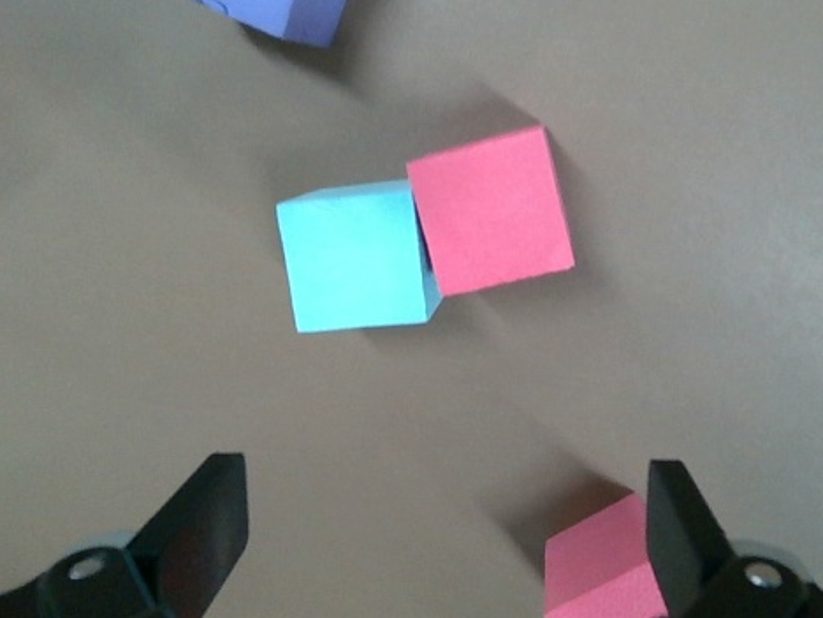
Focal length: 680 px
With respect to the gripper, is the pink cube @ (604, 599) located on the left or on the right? Right.
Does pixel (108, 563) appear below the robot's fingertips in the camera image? Yes.
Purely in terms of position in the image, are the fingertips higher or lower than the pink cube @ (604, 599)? Higher.
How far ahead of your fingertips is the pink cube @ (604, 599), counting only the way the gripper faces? 14.3 centimeters.
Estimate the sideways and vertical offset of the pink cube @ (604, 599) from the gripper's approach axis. Right by 6.3 centimeters / down by 12.1 centimeters.
